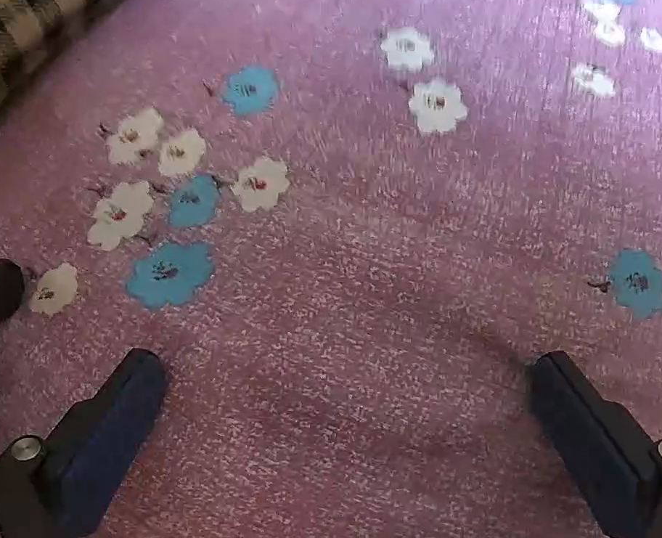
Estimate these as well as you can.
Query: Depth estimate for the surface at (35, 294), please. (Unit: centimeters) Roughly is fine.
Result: 13 centimeters
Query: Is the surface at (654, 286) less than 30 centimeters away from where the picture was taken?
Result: yes
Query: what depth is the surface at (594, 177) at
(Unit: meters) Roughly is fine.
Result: 0.14 meters
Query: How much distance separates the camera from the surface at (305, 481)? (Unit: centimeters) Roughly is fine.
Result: 11 centimeters
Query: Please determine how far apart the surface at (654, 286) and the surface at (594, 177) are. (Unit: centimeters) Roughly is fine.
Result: 5 centimeters
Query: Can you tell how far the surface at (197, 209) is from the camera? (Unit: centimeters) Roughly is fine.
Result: 15 centimeters
